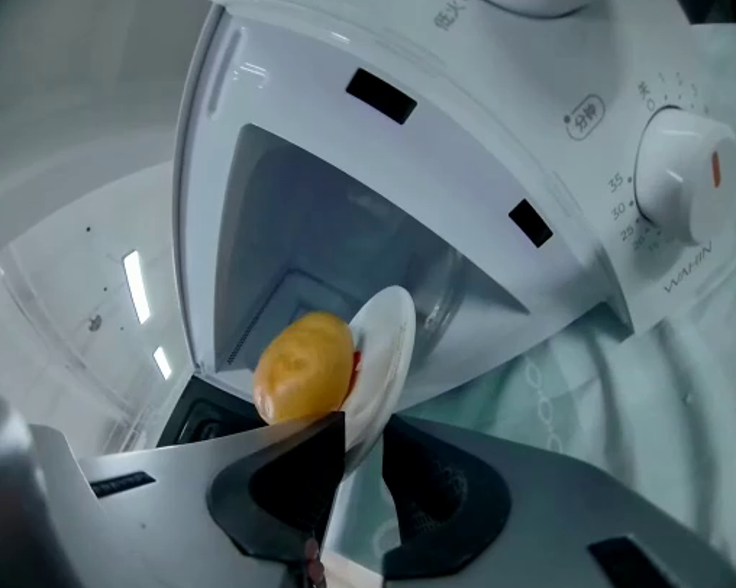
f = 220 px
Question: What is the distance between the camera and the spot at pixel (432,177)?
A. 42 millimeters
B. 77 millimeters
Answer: B.

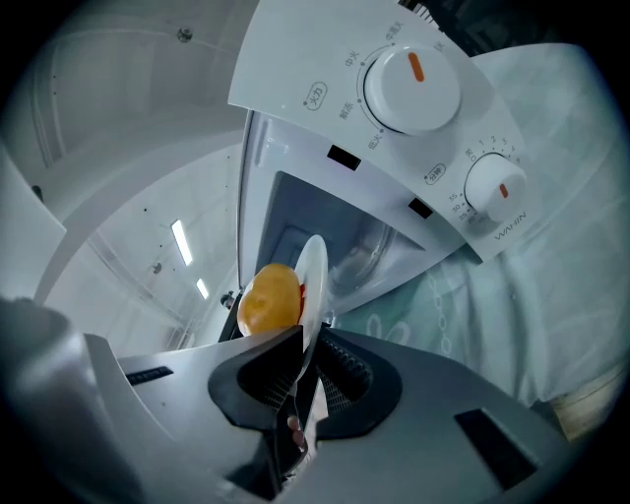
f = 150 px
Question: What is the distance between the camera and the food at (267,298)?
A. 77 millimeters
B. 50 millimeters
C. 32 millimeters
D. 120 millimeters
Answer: D.

